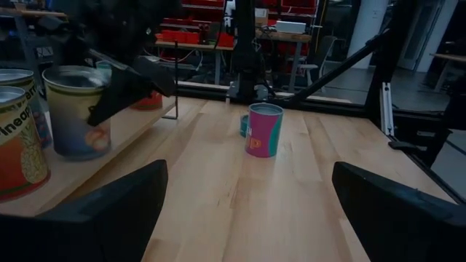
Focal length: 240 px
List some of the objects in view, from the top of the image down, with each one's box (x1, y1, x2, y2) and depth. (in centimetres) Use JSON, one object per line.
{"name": "white box", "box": [275, 21, 306, 34], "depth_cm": 236.9}
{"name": "red storage bin", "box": [157, 30, 186, 43], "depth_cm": 295.7}
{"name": "wooden shelf", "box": [256, 30, 312, 43], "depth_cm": 236.0}
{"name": "red storage bin", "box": [184, 32, 200, 44], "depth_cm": 290.3}
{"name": "gray office chair", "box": [299, 36, 337, 86], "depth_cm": 276.7}
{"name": "wooden shelf", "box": [154, 41, 234, 51], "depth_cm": 279.5}
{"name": "pineapple tin can", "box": [0, 69, 52, 148], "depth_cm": 24.9}
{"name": "pineapple tin can", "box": [0, 87, 50, 202], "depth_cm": 23.8}
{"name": "wooden shelf", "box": [0, 98, 175, 216], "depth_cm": 27.3}

